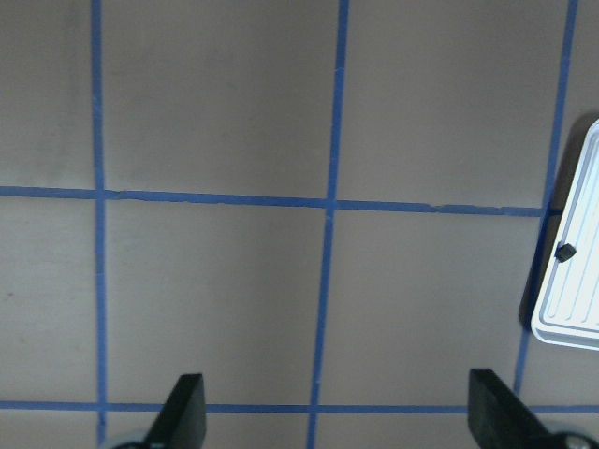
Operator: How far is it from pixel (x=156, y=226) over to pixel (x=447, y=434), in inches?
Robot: approximately 16.4 in
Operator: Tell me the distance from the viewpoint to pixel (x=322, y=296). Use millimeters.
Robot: approximately 479 mm
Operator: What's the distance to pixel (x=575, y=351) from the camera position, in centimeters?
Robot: approximately 51.1 cm
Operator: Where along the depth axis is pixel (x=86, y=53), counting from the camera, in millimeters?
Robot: approximately 418 mm
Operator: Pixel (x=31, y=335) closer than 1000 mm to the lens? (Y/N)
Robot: Y
